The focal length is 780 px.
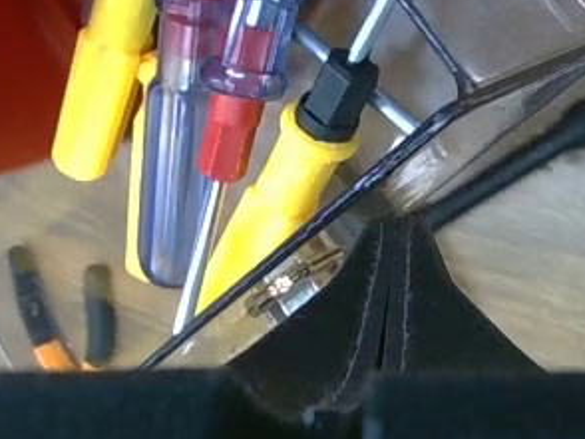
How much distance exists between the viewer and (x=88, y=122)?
0.715 feet

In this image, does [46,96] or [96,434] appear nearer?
[96,434]

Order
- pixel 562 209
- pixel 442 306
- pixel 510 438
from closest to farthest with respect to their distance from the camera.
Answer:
pixel 510 438 < pixel 442 306 < pixel 562 209

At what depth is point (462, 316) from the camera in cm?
9.4

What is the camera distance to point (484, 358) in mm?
81

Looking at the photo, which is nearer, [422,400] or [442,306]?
[422,400]

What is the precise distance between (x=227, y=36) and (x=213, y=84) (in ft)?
0.044

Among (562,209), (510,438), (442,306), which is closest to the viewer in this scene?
(510,438)

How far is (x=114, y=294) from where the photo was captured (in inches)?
17.72

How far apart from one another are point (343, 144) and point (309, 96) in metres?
0.014

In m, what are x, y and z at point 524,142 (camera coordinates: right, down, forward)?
(0.075, -0.025, 0.246)

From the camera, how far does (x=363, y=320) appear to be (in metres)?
0.096

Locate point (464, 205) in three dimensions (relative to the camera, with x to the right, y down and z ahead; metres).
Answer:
(0.058, -0.004, 0.261)

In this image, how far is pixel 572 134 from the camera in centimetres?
22.4

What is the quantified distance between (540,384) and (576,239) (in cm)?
23.0

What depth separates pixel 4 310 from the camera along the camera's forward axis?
0.544 meters

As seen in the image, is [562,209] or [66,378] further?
[562,209]

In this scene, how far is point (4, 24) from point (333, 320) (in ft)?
0.665

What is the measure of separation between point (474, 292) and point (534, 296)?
2.4 centimetres

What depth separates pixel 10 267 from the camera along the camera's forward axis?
495 mm

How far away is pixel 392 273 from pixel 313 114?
0.259 ft

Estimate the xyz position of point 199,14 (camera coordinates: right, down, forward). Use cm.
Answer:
(-2.2, -4.9, 18.7)

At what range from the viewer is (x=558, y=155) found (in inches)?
9.15
